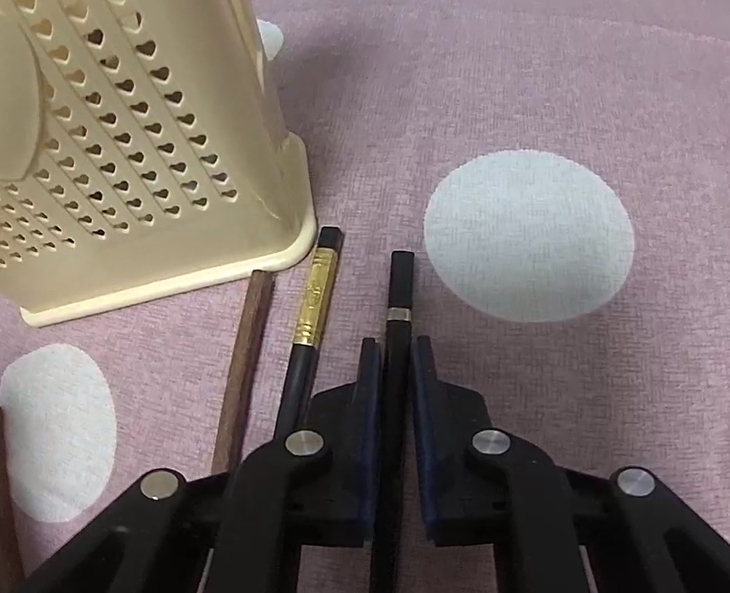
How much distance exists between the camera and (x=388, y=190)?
162mm

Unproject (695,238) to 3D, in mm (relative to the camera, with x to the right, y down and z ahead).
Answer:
(114, -17, 133)

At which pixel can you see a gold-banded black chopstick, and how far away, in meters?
(314, 304), 0.140 meters

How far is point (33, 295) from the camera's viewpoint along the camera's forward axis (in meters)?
0.147

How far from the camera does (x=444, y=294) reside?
14.1 cm

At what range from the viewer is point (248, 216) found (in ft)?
0.432

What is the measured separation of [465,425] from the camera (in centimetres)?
8.8

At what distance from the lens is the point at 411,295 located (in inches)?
5.48

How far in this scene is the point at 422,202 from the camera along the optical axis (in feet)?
0.515

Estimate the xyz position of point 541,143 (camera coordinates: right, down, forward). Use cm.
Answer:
(6.6, -5.6, 16.1)

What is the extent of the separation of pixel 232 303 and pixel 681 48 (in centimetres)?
24.3

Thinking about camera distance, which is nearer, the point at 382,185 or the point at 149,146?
the point at 149,146

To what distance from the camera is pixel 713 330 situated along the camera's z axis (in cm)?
11.9

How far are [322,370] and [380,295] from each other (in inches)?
1.14

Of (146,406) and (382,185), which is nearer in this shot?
(146,406)

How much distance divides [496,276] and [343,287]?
48 millimetres

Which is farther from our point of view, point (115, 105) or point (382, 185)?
point (382, 185)

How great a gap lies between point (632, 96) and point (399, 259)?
0.422 ft
